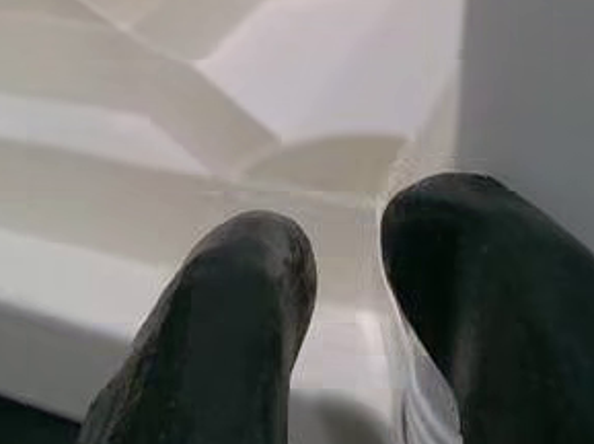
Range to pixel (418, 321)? about 9.3 cm
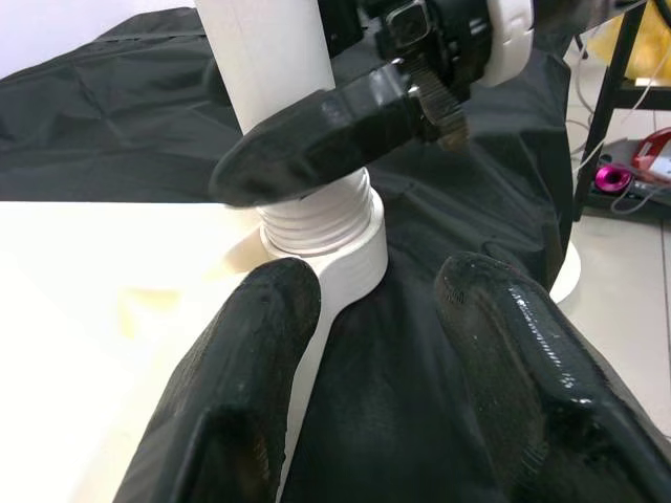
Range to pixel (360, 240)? about 17.5 cm
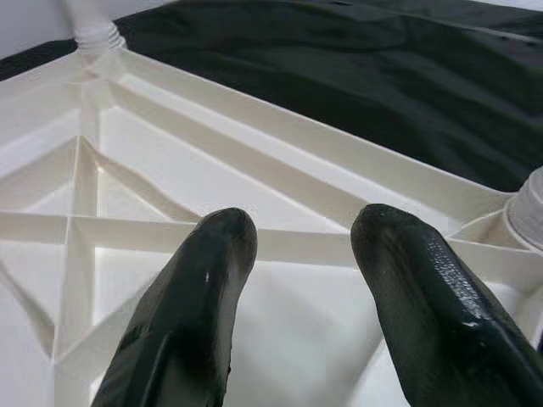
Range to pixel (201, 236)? about 7.6 cm
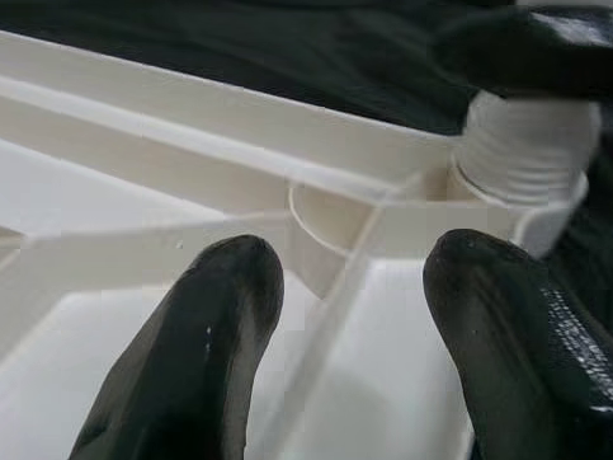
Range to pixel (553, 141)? about 17.9 cm
